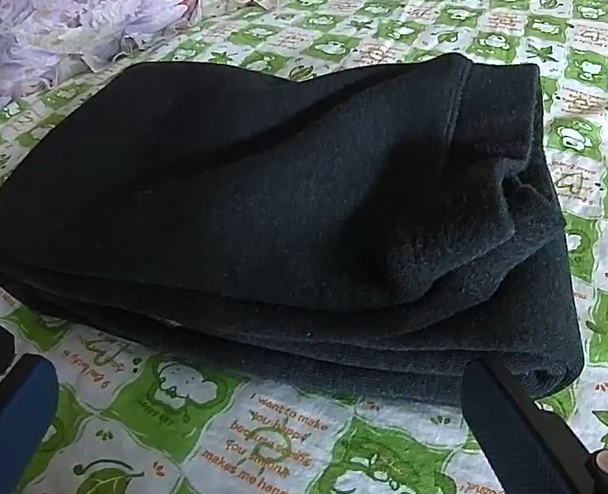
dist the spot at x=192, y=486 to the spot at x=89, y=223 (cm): 10.2
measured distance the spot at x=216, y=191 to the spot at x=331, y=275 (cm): 4.9
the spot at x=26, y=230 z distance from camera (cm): 17.0
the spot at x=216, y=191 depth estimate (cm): 16.2
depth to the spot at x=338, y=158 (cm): 16.8
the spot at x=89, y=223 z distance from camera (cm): 16.7
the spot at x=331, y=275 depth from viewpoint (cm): 15.0
